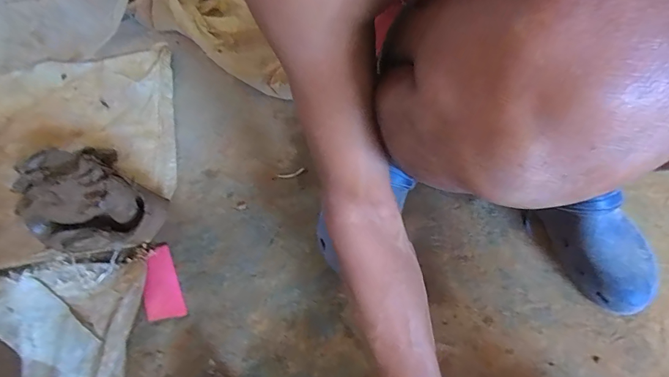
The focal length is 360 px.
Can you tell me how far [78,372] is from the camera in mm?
424

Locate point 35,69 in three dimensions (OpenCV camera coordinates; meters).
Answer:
(-0.599, -0.239, 0.730)

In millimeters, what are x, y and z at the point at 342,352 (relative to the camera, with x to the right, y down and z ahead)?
(10, 204, 453)

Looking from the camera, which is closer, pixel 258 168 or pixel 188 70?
pixel 258 168

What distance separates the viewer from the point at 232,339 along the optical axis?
0.466m

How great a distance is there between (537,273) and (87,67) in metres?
0.903

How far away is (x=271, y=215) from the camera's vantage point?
56.4cm

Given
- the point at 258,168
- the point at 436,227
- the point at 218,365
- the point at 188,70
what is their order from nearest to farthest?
the point at 218,365, the point at 436,227, the point at 258,168, the point at 188,70

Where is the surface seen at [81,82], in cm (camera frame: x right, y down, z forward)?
(-49.5, -20.7, 71.1)

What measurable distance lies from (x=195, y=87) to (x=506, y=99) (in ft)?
2.212

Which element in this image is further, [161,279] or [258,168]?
[258,168]

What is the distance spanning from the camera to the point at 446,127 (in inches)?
6.80

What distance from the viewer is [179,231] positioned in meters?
0.551

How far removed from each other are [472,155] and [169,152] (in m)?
0.582

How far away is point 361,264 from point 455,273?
218 millimetres

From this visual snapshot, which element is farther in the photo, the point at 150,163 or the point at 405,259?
the point at 150,163

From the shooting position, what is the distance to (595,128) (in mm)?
133

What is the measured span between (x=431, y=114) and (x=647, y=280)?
458 millimetres

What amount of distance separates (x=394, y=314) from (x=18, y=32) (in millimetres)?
942

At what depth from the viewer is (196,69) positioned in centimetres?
73.3

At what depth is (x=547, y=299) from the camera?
485 millimetres

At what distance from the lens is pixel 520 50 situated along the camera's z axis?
13.7cm

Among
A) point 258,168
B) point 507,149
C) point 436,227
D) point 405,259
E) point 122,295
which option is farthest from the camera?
point 258,168
